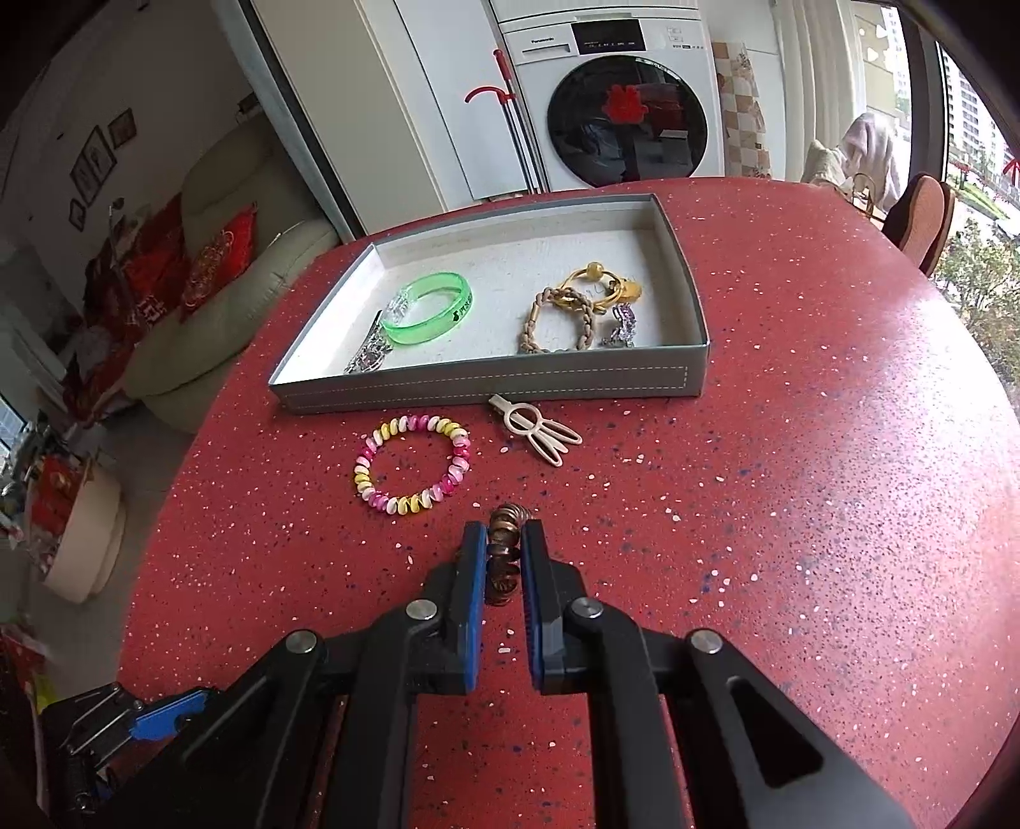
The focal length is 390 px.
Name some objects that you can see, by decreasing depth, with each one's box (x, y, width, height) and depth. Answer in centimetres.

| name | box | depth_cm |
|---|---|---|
| red cushion | [181, 203, 75, 116] | 102.5 |
| beige sofa | [121, 115, 218, 317] | 96.6 |
| gray shallow box | [270, 194, 439, 219] | 32.8 |
| green wristband | [379, 272, 93, 73] | 27.2 |
| brown braided bracelet | [520, 287, 74, 66] | 23.5 |
| colorful beaded bracelet | [354, 414, 116, 101] | 20.1 |

